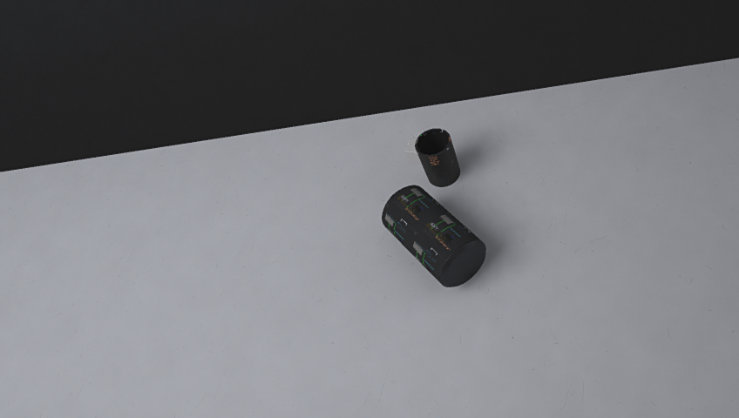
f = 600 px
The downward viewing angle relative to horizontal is 50 deg.
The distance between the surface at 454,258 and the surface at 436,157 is 0.146 m.
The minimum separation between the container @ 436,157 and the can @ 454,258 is 0.031 m.
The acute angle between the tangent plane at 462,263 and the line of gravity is 0 deg.
